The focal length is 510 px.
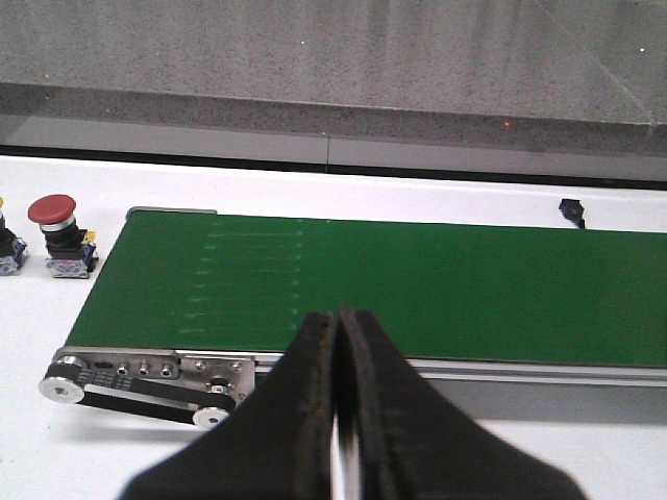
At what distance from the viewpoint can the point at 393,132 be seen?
0.61m

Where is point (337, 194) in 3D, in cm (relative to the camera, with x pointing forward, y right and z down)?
(61.4, 0.3, -3.9)

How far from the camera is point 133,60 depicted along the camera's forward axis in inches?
25.34

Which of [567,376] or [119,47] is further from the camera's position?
[119,47]

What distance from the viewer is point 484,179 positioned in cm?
65.6

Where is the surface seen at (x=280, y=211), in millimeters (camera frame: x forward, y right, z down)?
(581, -61, -17)

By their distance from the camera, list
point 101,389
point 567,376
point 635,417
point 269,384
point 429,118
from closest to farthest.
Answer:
point 269,384 → point 101,389 → point 567,376 → point 635,417 → point 429,118

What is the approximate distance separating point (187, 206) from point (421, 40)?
17.29 inches

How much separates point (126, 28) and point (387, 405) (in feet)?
2.57

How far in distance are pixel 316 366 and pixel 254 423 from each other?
22 millimetres

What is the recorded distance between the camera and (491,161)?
0.64 metres

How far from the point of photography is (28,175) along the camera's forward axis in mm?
608

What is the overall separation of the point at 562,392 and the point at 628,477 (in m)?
0.07

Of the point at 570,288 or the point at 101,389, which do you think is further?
the point at 570,288

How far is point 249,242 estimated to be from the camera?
0.43 metres

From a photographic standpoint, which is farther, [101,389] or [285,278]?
[285,278]

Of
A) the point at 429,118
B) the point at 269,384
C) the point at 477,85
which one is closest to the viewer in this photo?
the point at 269,384

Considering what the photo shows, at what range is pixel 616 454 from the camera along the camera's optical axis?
1.247 ft

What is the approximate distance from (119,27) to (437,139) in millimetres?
478

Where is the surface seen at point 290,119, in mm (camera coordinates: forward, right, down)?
(601, -52, -127)

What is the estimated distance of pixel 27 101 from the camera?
59.3 cm

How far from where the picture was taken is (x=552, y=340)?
1.215 ft

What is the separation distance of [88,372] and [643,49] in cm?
86.9
